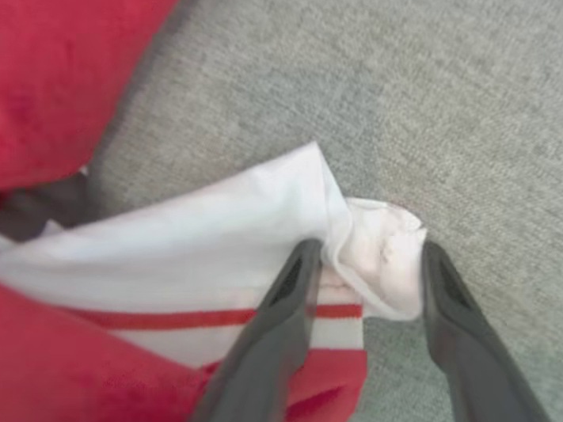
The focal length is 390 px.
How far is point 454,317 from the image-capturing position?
7.5 centimetres

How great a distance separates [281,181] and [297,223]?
1.2cm

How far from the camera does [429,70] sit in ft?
0.298

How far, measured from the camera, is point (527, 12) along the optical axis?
8.7 cm

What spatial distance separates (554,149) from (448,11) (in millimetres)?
44

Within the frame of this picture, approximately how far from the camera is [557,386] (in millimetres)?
94

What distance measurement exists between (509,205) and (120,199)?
0.098 metres

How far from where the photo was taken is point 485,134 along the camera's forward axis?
90 millimetres

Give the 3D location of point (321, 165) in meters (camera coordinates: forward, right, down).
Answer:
(0.095, 0.010, -0.011)

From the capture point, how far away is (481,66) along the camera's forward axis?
8.9cm

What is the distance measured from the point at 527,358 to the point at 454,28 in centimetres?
8.8

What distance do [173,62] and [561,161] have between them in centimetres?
10.0

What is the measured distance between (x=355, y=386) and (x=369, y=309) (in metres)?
0.020

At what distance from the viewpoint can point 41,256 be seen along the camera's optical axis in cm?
10.5

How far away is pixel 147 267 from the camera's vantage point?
0.106 m

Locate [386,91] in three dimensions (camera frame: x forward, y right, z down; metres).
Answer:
(0.093, 0.026, -0.029)

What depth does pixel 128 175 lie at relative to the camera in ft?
0.344

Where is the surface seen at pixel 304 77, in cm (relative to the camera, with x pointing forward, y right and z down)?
(9.5, 0.6, -3.3)
